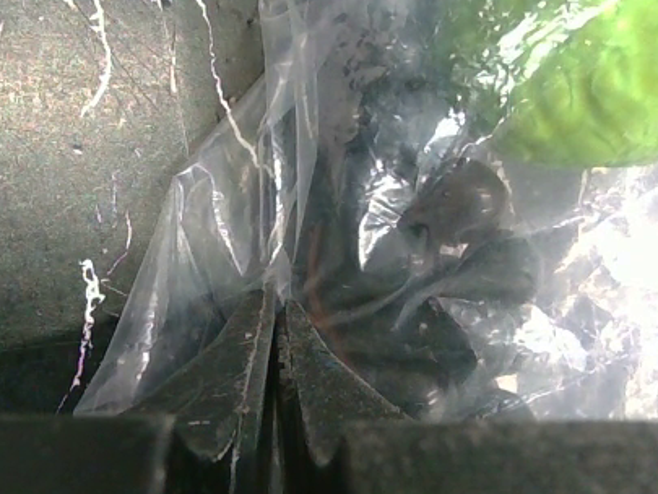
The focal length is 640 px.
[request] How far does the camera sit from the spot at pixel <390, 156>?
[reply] approximately 6.3 in
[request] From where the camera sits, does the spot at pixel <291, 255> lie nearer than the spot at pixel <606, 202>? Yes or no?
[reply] yes
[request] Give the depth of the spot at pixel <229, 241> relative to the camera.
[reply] approximately 5.8 in
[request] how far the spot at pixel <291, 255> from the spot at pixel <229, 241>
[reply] approximately 0.6 in
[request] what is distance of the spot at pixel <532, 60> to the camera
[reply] approximately 5.9 in
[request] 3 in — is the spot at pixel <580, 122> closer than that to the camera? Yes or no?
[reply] no
